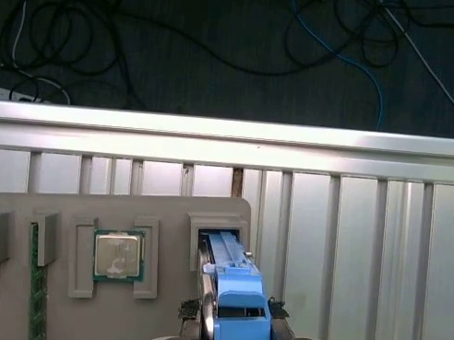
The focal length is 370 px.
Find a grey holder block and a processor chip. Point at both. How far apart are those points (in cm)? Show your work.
Grey holder block: pixel (145, 288), depth ≈ 26.7 cm
Processor chip: pixel (118, 249), depth ≈ 26.3 cm
Gap in the image plane ≈ 3.5 cm
Depth gap = 26.7 − 26.3 = 0.4 cm
Distance = √(gap in the image plane² + depth gap²) = √(3.5² + 0.4²) = 3.5 cm
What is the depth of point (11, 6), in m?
1.092
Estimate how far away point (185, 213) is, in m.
0.278
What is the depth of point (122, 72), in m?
1.092
